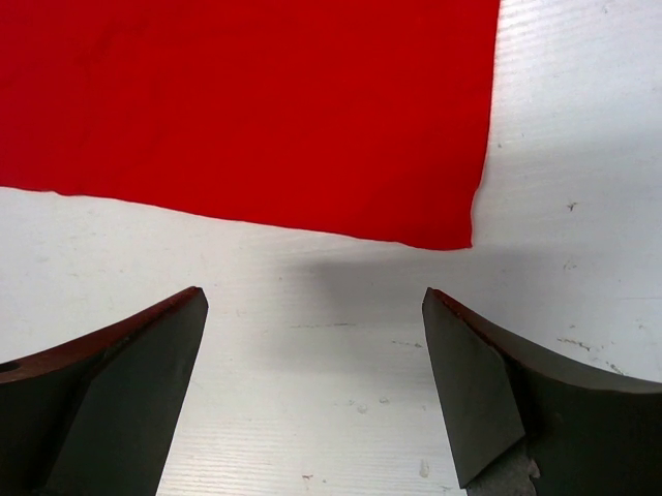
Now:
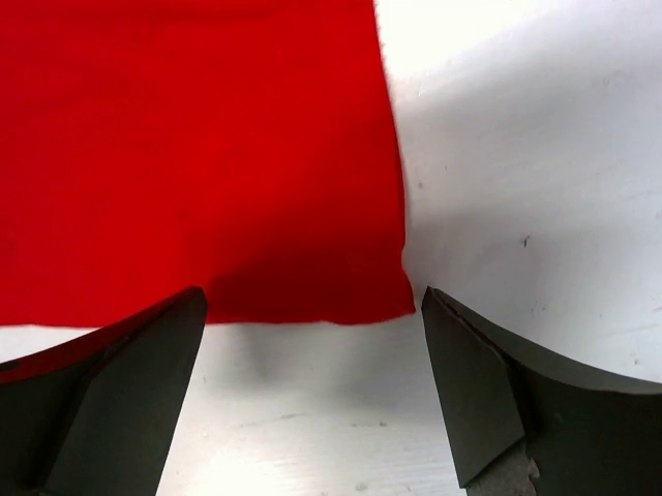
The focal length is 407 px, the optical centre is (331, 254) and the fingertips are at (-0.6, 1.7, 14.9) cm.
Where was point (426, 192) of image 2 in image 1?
[503, 151]
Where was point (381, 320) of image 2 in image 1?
[443, 249]
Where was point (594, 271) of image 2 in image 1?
[622, 242]
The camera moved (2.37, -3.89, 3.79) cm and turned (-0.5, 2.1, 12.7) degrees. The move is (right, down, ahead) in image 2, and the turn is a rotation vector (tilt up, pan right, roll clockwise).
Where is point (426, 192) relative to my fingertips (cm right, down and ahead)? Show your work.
Same point in image 1: (503, 151)
Lens distortion: small
Corrected for the turn = (503, 151) rotated by (0.5, -2.1, -12.7) degrees = (459, 115)
Shift in y = 115 − 192 = -77 px
Pixels from centre = 115 − 254 = -139 px
Depth = (focal length × move down − pixels from centre × move ahead) ÷ shift = (407 × (-3.89) − (-139) × 3.79) ÷ (-77) = (-1583.23 − (-526.81)) ÷ (-77) = -1056.42 ÷ (-77) = 13.7 cm
Right of the camera = (x − centre x) × depth ÷ focal length = (426 − 331) × 13.7 ÷ 407 = 3.2 cm
Down from the camera = (y − centre y) × depth ÷ focal length = (192 − 254) × 13.7 ÷ 407 = -2.1 cm
From the fingertips = (right, down, depth) − fingertips = (3.2, -2.1, 13.7) − (-0.6, 1.7, 14.9) = (3.8, -3.8, -1.2) cm
Would the fingertips close on that exact spot? no
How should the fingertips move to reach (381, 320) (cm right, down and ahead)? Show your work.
Same point in image 1: (443, 249)
Lens distortion: small
Corrected for the turn = (443, 249) rotated by (0.5, -2.1, -12.7) degrees = (423, 223)
Shift in y = 223 − 320 = -97 px
Pixels from centre = 223 − 254 = -31 px
Depth = (focal length × move down − pixels from centre × move ahead) ÷ shift = (407 × (-3.89) − (-31) × 3.79) ÷ (-97) = (-1583.23 − (-117.49)) ÷ (-97) = -1465.74 ÷ (-97) = 15.1 cm
Right of the camera = (x − centre x) × depth ÷ focal length = (381 − 331) × 15.1 ÷ 407 = 1.9 cm
Down from the camera = (y − centre y) × depth ÷ focal length = (320 − 254) × 15.1 ÷ 407 = 2.4 cm
From the fingertips = (right, down, depth) − fingertips = (1.9, 2.4, 15.1) − (-0.6, 1.7, 14.9) = (2.5, 0.7, 0.2) cm
Would the fingertips close on that exact spot? maybe
